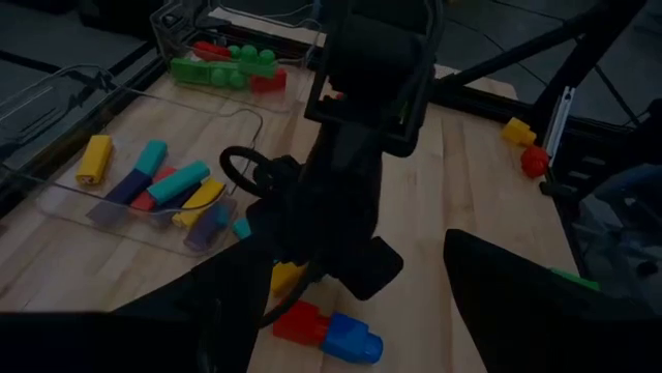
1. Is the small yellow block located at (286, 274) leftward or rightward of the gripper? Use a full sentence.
Relative to the gripper, the small yellow block located at (286, 274) is on the left.
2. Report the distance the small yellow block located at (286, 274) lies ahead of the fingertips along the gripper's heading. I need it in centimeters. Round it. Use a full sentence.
For the fingertips to be even with the small yellow block located at (286, 274), the arm must advance 22 cm.
